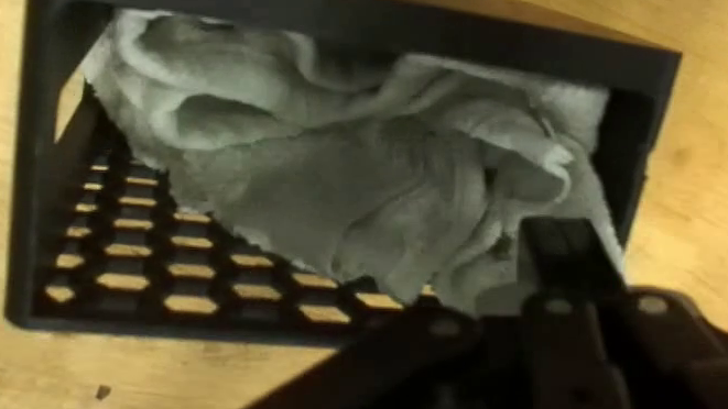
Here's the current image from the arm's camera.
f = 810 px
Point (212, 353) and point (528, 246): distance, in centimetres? 20.3 cm
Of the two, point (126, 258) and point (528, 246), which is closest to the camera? point (528, 246)
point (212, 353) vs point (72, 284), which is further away point (212, 353)
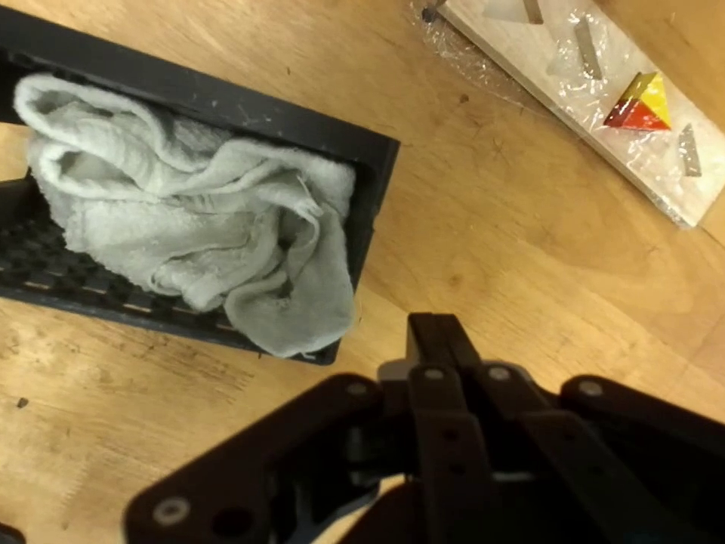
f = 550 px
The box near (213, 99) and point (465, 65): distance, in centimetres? 19.5 cm
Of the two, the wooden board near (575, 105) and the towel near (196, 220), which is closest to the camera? the towel
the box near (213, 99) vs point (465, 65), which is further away point (465, 65)
